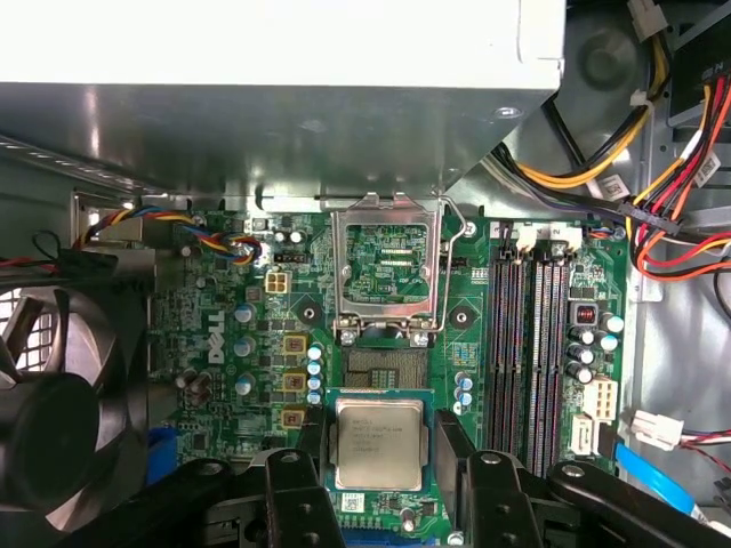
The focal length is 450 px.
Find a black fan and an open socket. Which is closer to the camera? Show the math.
Black fan: at (57, 411), depth ≈ 12.8 cm
Open socket: at (383, 365), depth ≈ 22.2 cm
Comparison: 12.8 < 22.2
Answer: black fan
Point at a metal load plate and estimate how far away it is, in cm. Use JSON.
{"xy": [388, 268], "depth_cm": 22.2}
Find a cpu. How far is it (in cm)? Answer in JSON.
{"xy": [378, 443], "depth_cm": 15.5}
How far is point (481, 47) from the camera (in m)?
0.078
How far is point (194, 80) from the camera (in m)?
0.080
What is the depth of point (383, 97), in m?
0.085
